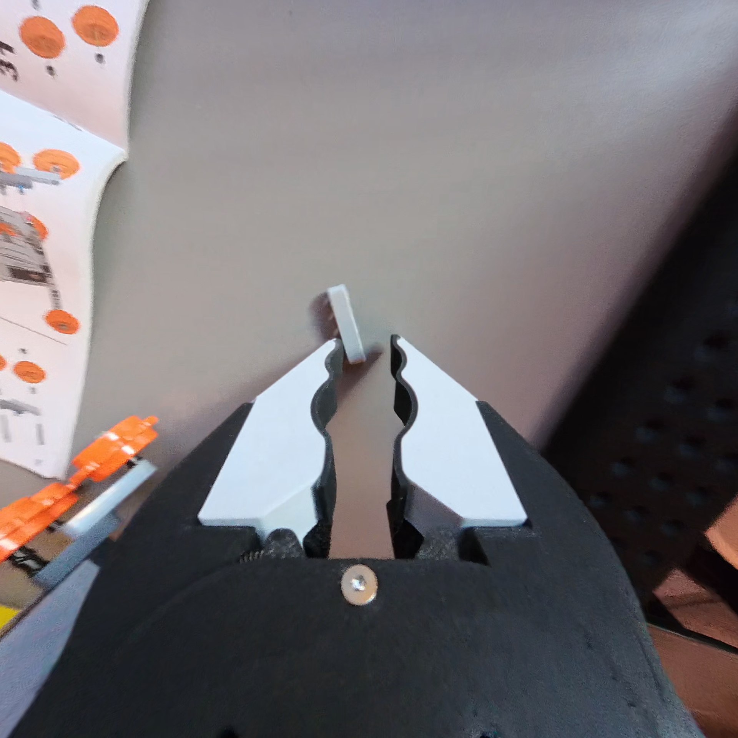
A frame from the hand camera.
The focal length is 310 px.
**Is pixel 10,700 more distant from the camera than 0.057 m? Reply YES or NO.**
YES

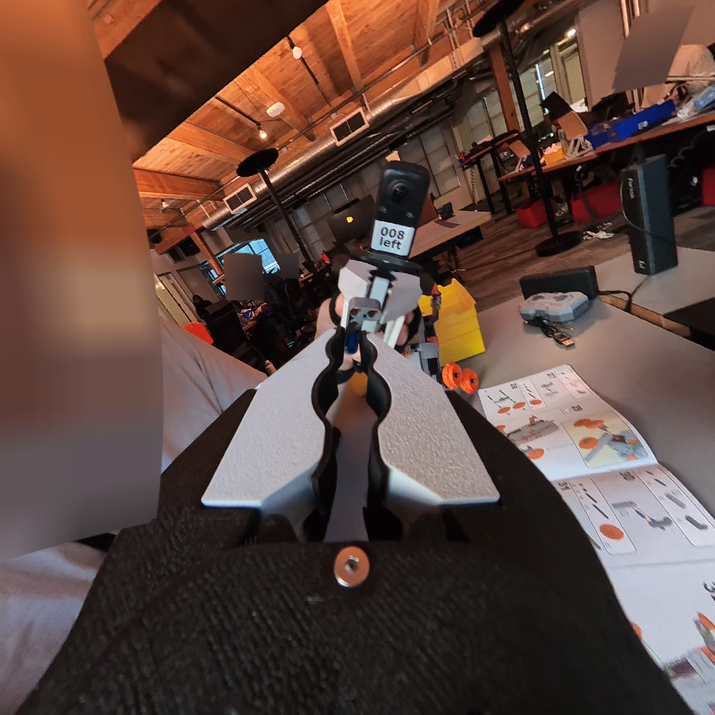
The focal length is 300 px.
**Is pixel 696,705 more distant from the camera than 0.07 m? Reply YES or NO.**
YES

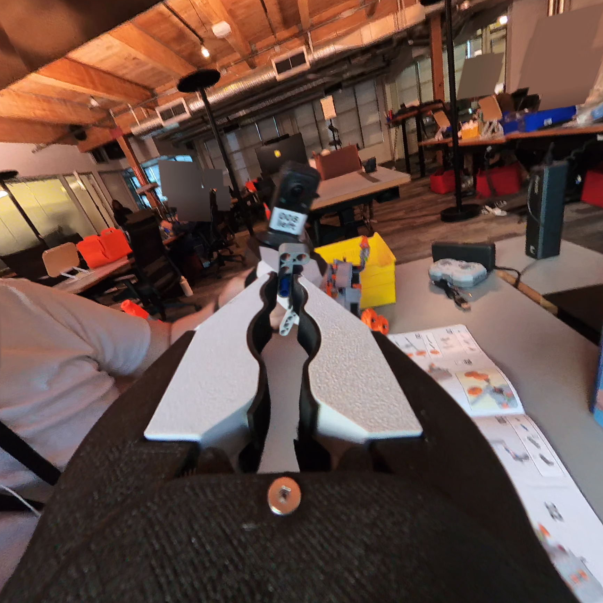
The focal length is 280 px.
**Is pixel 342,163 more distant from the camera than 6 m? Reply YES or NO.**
NO

